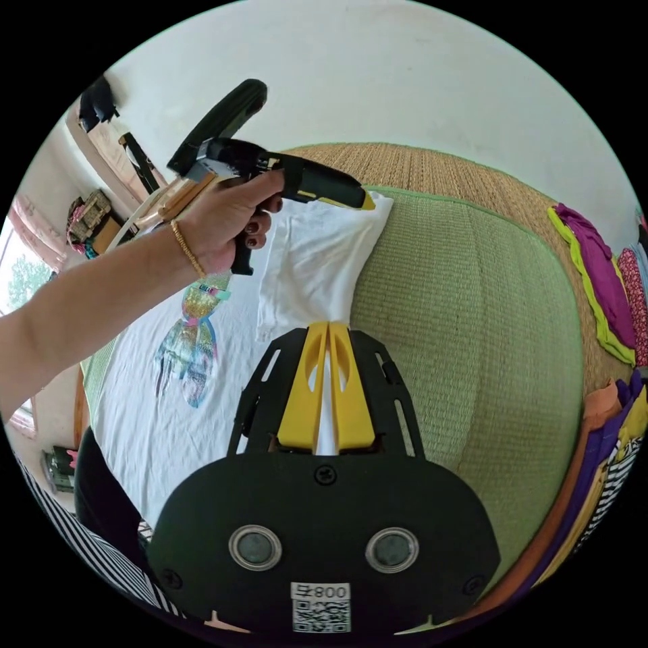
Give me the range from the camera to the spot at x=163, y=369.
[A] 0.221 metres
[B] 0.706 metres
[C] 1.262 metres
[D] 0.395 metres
A

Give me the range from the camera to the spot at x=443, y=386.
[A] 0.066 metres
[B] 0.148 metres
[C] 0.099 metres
B

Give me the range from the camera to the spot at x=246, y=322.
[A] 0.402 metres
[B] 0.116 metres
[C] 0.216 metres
C

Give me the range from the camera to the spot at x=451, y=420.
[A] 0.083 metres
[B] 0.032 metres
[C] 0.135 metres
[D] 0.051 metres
C

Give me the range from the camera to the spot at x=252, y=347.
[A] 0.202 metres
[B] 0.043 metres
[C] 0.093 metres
A

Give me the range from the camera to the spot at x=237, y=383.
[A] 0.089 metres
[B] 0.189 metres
B

